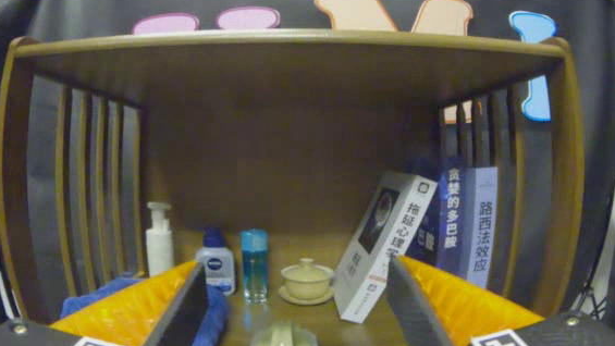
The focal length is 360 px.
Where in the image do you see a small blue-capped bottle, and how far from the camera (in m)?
(217,261), 0.535 m

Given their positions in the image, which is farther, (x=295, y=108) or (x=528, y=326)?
(x=295, y=108)

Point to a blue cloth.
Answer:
(213, 323)

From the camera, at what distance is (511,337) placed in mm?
73

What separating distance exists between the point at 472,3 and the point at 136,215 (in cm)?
83.1

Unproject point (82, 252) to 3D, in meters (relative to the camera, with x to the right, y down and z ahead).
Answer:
(-0.288, 0.130, 0.387)

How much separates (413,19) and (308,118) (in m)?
0.325

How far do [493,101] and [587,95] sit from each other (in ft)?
1.771

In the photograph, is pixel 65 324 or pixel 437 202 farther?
pixel 437 202

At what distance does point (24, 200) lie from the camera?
0.271 meters

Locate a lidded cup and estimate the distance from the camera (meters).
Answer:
[309, 281], 0.499 meters

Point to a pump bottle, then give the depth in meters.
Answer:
(159, 237), 0.525 meters

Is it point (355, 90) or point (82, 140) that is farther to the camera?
point (355, 90)

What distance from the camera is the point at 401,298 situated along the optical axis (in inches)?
5.15

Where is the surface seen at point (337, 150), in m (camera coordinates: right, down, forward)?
(0.052, -0.043, 0.606)

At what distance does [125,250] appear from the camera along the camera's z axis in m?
0.510

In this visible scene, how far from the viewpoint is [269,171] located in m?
0.602

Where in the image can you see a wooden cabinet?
[290,157]

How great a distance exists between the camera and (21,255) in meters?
0.259

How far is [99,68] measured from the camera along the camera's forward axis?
0.303m

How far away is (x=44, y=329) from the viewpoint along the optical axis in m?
0.070
